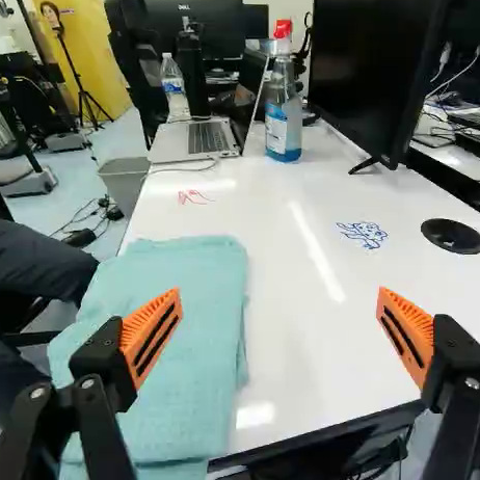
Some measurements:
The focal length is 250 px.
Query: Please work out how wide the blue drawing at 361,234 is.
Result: Around 2.8 inches
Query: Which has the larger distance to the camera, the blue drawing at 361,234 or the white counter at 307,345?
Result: The blue drawing
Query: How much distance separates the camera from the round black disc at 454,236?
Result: Around 15.1 inches
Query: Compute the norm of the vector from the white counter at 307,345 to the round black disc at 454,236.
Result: Around 11.9 inches
